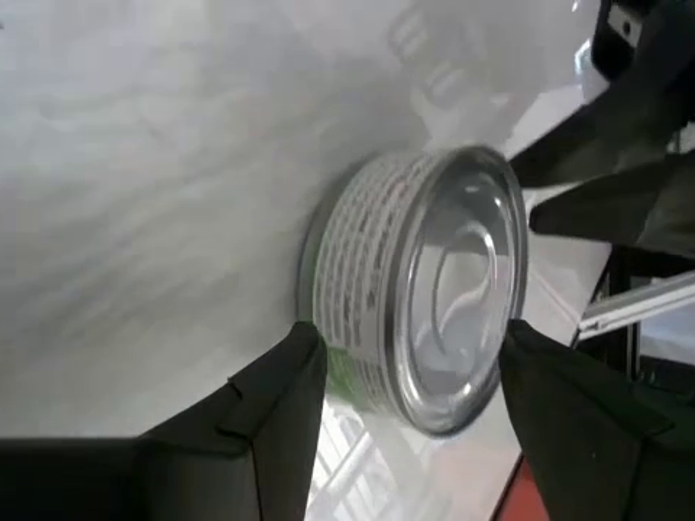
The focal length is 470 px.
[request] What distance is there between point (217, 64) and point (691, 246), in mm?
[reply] about 158 mm
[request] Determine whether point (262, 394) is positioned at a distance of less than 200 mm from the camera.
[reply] yes
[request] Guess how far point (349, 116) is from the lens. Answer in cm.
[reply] about 14.2 cm
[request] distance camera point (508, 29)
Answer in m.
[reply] about 0.221 m
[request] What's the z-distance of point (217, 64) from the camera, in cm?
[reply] about 10.6 cm
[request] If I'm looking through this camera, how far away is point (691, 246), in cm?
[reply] about 15.3 cm
